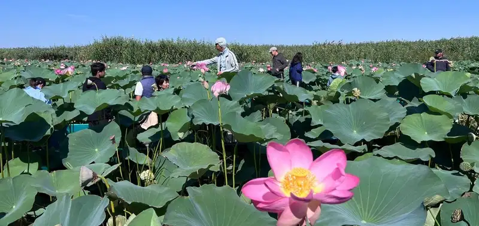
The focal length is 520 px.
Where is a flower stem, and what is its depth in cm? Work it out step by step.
Position in the image: (223, 144)
Endpoints: (218, 98), (227, 185)
Apparent span = √((227 - 218)² + (185 - 98)²) = 87 px
Physical span ≈ 62.0 cm
Distance from the camera = focal length · physical span / apparent span = 520 · 62.0 / 87 = 370.6 cm
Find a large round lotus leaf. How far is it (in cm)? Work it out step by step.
Position in the image: (141, 193)
Endpoints: (109, 189), (176, 197)
Apparent span = √((176 - 109)² + (197 - 189)²) = 67 px
Physical span ≈ 40.3 cm
Distance from the camera = focal length · physical span / apparent span = 520 · 40.3 / 67 = 312.8 cm
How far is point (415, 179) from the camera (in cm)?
258.8
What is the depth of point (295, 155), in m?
2.072
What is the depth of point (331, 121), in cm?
393.3
